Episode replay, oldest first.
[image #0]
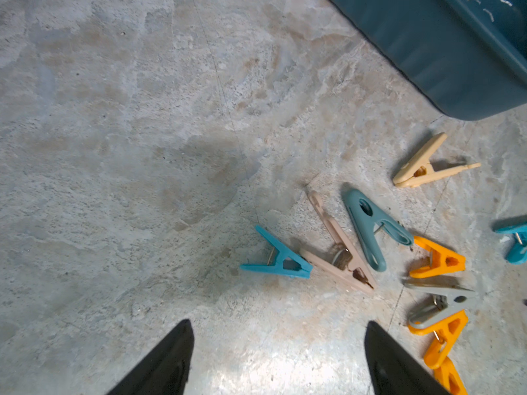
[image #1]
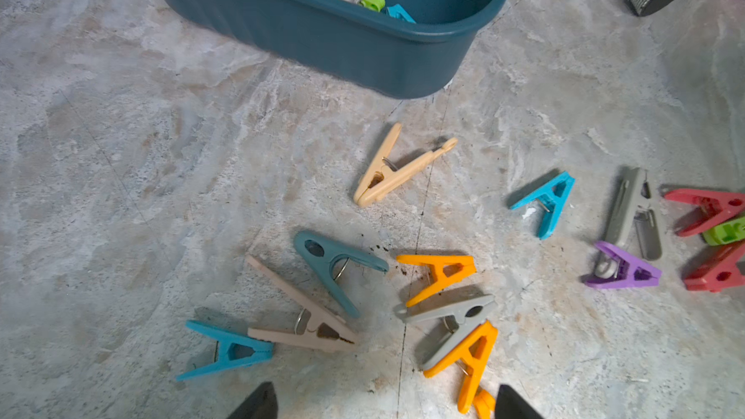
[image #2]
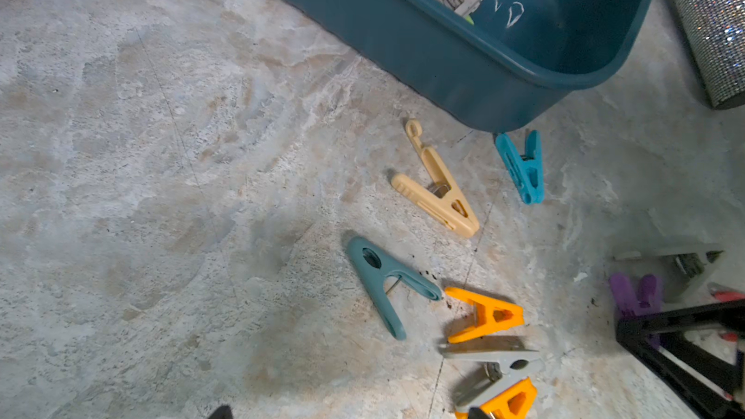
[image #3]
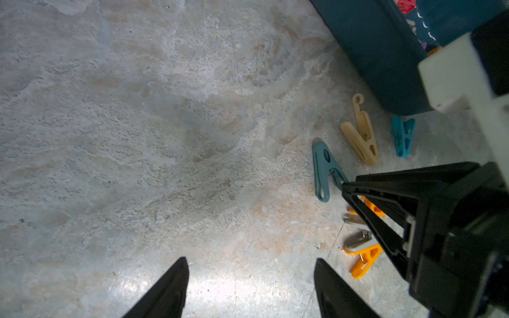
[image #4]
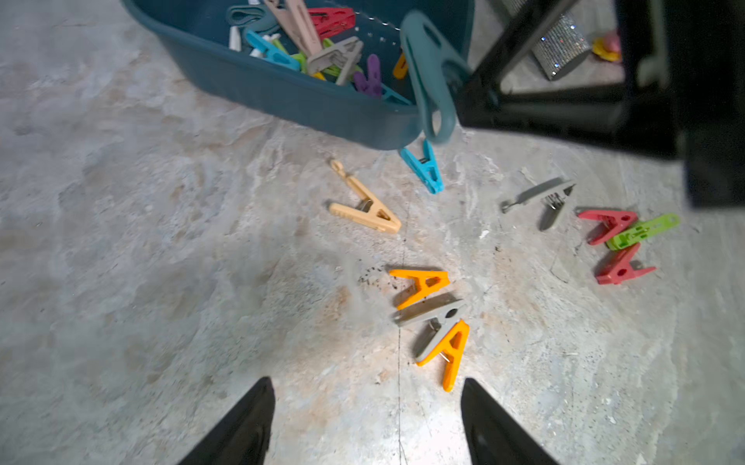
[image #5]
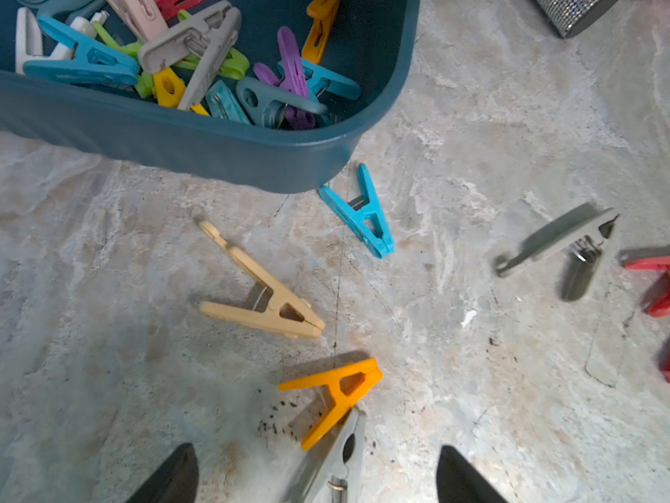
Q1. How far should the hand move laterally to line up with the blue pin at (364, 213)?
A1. I'd say 1 inch to the right.

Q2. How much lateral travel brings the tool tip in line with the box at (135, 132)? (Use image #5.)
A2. That's 3 inches to the left.

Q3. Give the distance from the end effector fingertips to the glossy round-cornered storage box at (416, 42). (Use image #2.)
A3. I'd put it at 7 inches.

